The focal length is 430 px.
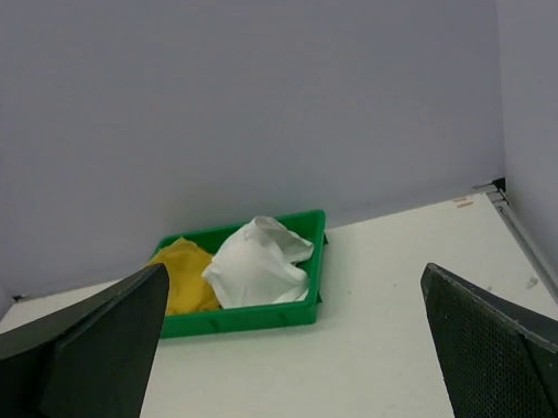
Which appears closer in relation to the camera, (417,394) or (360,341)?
(417,394)

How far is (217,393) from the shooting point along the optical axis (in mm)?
649

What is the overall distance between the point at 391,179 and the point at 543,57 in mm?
351

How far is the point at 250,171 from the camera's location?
2.837ft

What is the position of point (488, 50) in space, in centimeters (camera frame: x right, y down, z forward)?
(35.2, -26.7, 70.8)

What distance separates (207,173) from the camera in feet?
2.87

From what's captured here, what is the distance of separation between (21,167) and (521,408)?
100.0 centimetres

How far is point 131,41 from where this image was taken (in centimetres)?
74.1

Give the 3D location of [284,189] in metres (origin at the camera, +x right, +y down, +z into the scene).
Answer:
(0.012, -0.039, 0.883)

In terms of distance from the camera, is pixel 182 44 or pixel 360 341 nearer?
pixel 360 341

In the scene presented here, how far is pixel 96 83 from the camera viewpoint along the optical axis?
786 mm

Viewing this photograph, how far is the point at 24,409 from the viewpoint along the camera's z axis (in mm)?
73

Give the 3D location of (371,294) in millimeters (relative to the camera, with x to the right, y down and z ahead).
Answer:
(152, 140, 707)

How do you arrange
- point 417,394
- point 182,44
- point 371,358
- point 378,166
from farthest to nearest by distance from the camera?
point 378,166
point 182,44
point 371,358
point 417,394

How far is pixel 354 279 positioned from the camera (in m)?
0.75

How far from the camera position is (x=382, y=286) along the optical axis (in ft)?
2.34

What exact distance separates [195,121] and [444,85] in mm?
454

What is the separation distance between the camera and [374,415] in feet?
1.78

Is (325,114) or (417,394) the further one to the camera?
(325,114)

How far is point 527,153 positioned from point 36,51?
85.5cm

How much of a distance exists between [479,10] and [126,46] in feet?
1.94

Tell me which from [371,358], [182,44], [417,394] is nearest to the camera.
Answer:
[417,394]

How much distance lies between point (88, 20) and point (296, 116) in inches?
15.18
